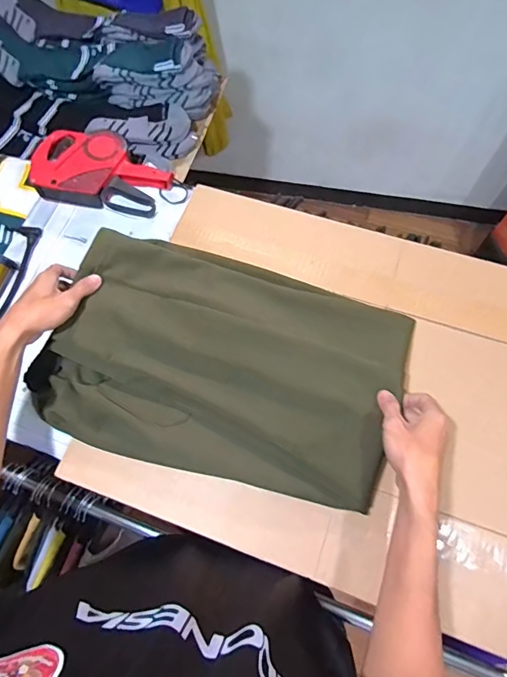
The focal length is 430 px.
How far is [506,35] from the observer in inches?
51.87

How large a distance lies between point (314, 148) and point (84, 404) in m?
1.543

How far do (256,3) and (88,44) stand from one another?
0.757m

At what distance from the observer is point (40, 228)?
28.30 inches

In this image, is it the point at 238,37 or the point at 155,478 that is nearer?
the point at 155,478

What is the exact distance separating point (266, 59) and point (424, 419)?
1521 mm

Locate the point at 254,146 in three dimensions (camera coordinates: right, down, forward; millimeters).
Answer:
(6, -785, 1773)

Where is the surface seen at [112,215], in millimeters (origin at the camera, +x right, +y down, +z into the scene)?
(-240, -209, 738)

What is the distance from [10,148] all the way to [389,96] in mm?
1301

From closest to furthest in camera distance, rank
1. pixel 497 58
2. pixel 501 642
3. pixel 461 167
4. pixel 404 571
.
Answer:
pixel 404 571 → pixel 501 642 → pixel 497 58 → pixel 461 167

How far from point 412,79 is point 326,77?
30.5cm

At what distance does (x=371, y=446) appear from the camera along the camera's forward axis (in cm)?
54.2

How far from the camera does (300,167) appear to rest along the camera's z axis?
1821 millimetres

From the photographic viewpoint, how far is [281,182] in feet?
6.141

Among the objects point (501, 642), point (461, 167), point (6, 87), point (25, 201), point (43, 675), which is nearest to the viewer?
point (43, 675)

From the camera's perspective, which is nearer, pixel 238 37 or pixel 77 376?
pixel 77 376

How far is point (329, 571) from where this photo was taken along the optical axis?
525 mm

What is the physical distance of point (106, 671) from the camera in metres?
0.266

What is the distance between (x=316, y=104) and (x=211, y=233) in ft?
4.037

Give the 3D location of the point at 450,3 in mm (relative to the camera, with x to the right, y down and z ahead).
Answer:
(603, -1022, 1317)

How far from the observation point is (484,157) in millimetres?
1584

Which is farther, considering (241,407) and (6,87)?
(6,87)

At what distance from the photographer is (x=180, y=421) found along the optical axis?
1.901 ft
